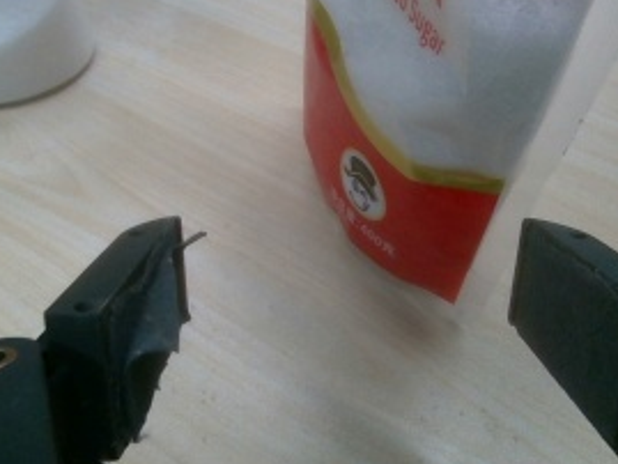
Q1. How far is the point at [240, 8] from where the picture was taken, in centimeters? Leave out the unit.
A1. 27.7

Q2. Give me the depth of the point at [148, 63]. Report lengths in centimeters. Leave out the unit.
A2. 24.6

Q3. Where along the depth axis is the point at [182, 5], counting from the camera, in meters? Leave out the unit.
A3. 0.280

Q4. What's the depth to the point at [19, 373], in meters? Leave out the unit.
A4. 0.063

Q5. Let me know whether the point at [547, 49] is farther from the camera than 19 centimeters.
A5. no

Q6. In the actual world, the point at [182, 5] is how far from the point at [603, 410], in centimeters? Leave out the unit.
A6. 28.1

